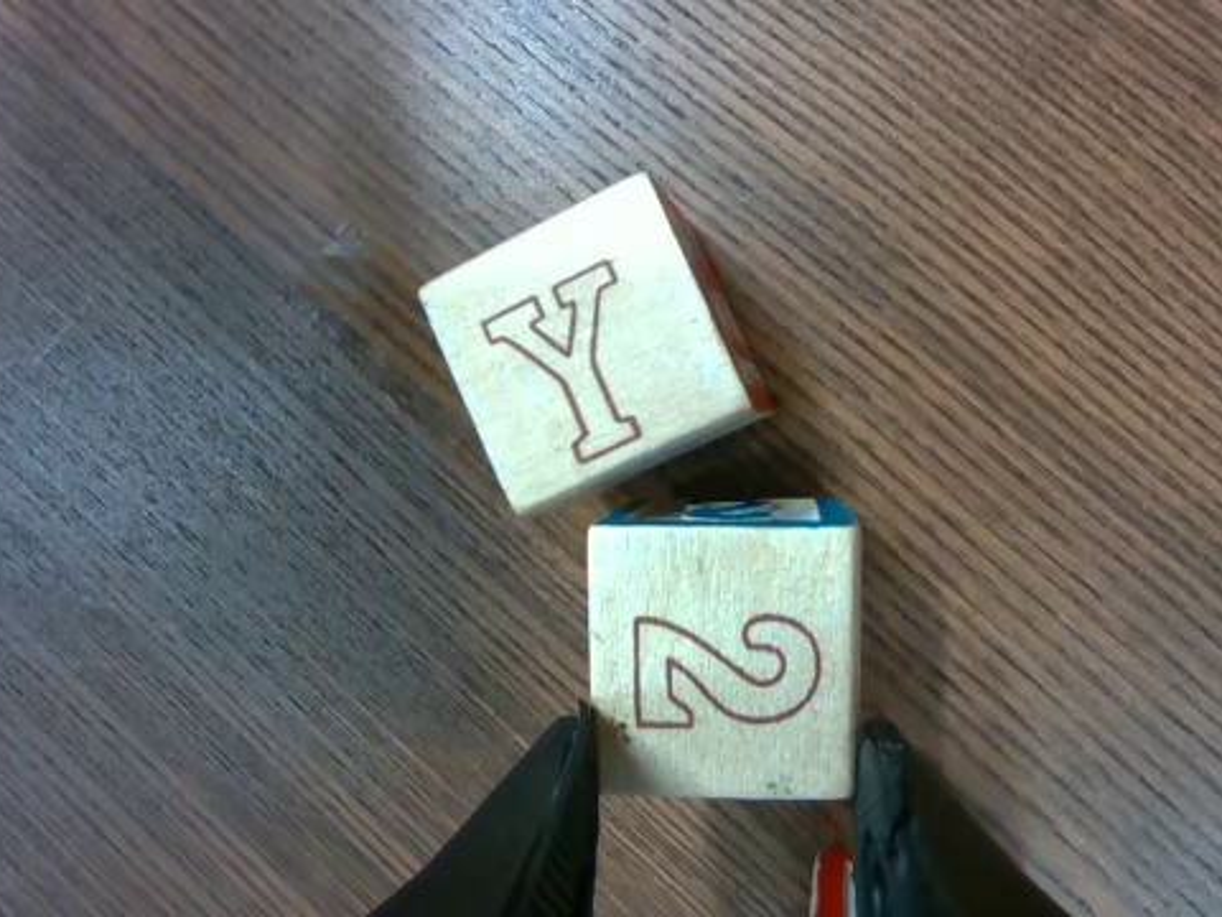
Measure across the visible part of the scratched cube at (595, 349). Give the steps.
True size ≈ 2.9 cm
Edge pixels: (539, 224), (646, 463)
Apparent size = √((646 - 539)² + (463 - 224)²) = 262 px
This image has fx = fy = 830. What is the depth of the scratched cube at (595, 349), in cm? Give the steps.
Depth = focal length · true size / apparent size = 830 · 2.9 / 262 = 9.2 cm
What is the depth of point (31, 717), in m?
0.14
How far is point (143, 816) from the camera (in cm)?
13.8
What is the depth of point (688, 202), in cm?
11.9
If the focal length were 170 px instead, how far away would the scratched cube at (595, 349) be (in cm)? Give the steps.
Depth = focal length · true size / apparent size = 170 · 2.9 / 262 = 1.9 cm
